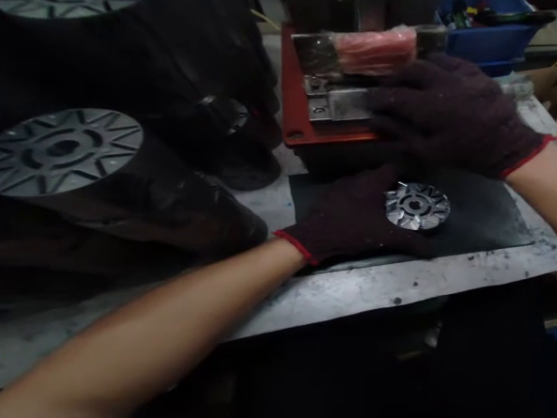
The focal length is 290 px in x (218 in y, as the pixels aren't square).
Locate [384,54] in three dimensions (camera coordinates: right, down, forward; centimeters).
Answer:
(8.4, -17.3, 22.9)

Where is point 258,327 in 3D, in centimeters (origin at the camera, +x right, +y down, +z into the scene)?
(-1.6, 15.1, 31.6)

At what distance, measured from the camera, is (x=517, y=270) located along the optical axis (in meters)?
0.259

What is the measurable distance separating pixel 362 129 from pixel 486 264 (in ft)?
0.766

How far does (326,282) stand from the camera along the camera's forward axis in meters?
0.319

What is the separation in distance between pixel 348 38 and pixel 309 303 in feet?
1.056

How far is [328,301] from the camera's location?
12.21 inches

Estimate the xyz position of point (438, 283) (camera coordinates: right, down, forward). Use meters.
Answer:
(0.162, 0.106, 0.280)

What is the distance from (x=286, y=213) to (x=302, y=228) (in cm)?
9.4

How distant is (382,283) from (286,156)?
9.83 inches

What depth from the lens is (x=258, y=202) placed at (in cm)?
39.7

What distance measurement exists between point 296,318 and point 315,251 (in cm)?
9.8

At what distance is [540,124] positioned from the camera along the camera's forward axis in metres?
0.331

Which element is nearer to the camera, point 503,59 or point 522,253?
point 522,253

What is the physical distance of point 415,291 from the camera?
28.4 cm

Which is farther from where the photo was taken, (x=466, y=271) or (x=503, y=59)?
(x=503, y=59)

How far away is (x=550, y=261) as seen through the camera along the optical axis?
0.249m

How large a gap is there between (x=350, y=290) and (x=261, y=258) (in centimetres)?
10.5

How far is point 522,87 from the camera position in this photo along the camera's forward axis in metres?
0.324

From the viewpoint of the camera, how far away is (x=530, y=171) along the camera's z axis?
0.180m
